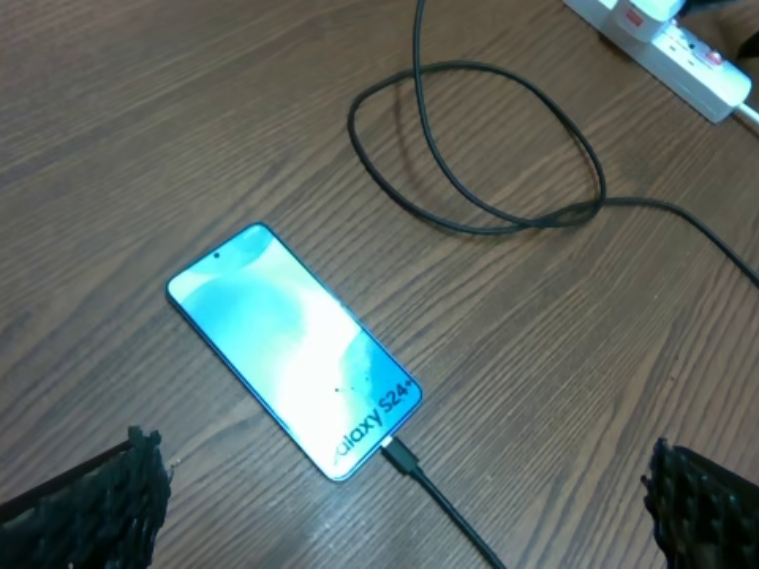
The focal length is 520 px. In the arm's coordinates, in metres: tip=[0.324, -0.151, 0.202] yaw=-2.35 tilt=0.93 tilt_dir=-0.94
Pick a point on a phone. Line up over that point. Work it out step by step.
Phone: at (339, 394)
Going straight down, the gripper lands at: (327, 510)
Error right in the picture ≈ 0.001 m
Error up in the picture ≈ 0.063 m
Picture right, in the arm's axes = (cos(yaw), sin(yaw)) = (cos(-2.35), sin(-2.35)) = (-0.703, -0.711)
Picture up, in the arm's axes = (-sin(yaw), cos(yaw)) = (0.711, -0.703)
Move = error right × picture right + error up × picture up = 0.001 × (-0.703, -0.711) + 0.063 × (0.711, -0.703) = (0.044, -0.045) m
Target = tip + move = (0.324, -0.151) + (0.044, -0.045) = (0.368, -0.196) m
Length of the move = √(0.044² + (-0.045)²) = 0.063 m
Lined up already (within 0.02 m)? 0.063 ≥ 0.02, so no
